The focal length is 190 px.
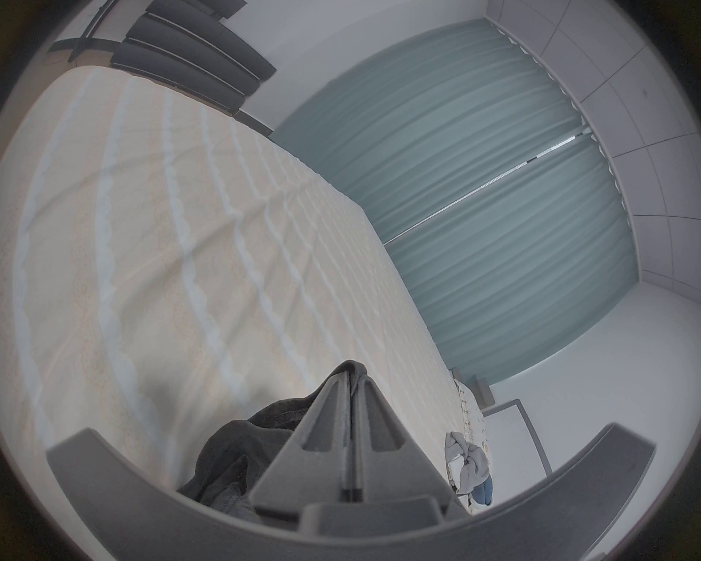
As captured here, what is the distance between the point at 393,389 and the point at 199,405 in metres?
0.363

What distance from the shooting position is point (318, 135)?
1487 millimetres

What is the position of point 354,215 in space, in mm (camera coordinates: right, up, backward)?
(26, 324, -916)

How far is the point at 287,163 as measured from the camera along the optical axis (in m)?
0.470

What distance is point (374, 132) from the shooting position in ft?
4.354

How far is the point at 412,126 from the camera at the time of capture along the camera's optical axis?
1.219 meters

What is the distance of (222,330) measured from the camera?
14.6 cm

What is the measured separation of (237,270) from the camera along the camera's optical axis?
0.189 m

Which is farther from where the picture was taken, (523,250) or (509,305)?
(509,305)

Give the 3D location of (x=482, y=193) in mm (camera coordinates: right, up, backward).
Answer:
(1014, 665, -1180)

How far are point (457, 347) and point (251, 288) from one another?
176.5cm

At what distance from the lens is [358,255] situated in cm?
61.0

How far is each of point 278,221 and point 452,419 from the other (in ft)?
3.445

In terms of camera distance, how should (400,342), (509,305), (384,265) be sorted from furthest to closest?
(509,305) → (384,265) → (400,342)

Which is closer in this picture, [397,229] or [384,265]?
[384,265]

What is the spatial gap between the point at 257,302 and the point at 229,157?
0.264 meters

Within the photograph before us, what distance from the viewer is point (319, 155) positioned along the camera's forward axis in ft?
4.997

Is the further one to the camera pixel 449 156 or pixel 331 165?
pixel 331 165

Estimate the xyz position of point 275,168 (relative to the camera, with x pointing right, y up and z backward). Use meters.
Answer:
(-0.174, 0.263, -0.388)

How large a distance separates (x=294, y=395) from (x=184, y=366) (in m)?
0.111

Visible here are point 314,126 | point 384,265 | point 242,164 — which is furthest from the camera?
point 314,126

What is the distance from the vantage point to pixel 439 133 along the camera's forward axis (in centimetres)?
116.8

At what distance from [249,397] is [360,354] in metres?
0.223
